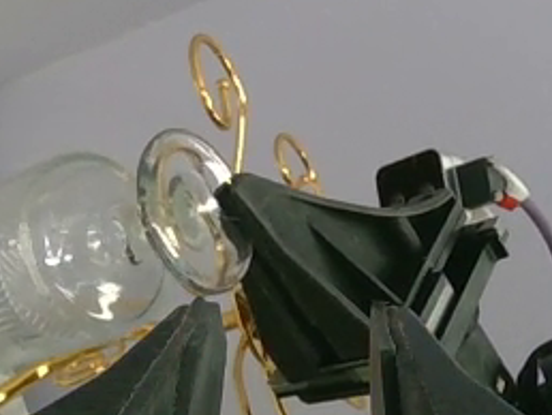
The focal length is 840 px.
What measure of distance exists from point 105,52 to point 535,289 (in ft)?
1.352

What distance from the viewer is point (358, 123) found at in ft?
2.222

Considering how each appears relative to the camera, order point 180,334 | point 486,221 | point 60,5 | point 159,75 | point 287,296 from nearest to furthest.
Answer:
point 180,334 → point 287,296 → point 486,221 → point 60,5 → point 159,75

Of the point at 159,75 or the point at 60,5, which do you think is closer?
the point at 60,5

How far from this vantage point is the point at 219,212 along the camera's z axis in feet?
0.961

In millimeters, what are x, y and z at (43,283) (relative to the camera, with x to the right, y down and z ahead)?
(-77, 25, 286)

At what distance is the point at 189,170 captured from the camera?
0.951 feet

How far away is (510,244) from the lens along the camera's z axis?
0.637 m

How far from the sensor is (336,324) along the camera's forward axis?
0.998ft

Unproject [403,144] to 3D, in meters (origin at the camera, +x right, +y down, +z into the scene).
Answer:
(0.102, -0.050, 0.666)

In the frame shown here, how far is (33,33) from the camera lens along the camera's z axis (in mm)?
666

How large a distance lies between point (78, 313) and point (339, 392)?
4.12 inches

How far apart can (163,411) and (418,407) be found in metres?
0.032

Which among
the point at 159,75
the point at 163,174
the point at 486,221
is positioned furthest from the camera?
the point at 159,75

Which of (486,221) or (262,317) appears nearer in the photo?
(262,317)

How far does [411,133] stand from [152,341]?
56.1 centimetres

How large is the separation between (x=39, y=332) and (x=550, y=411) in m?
0.212

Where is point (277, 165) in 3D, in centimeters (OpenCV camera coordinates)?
(0.2, -3.4, 69.6)

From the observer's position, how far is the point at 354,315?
0.983 ft

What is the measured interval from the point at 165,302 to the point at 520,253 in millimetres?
408

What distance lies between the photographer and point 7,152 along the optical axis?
0.767 meters

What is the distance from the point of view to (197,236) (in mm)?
282

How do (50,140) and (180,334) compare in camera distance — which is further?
(50,140)
